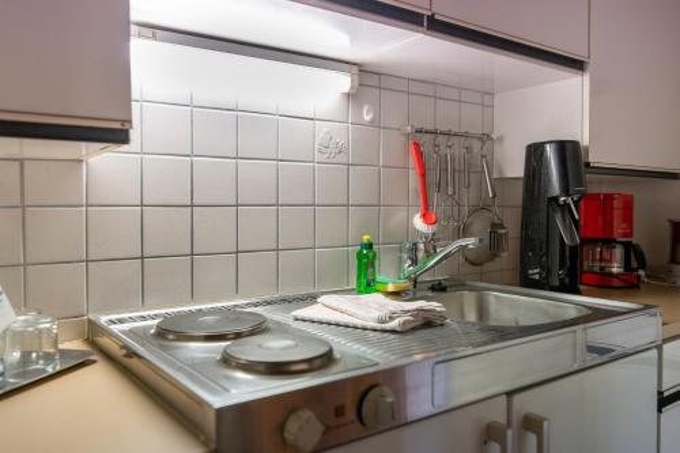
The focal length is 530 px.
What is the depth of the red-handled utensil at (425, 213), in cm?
155.9
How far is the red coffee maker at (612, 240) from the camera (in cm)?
186.0
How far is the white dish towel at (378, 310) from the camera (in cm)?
105.2
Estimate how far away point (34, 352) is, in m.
0.878
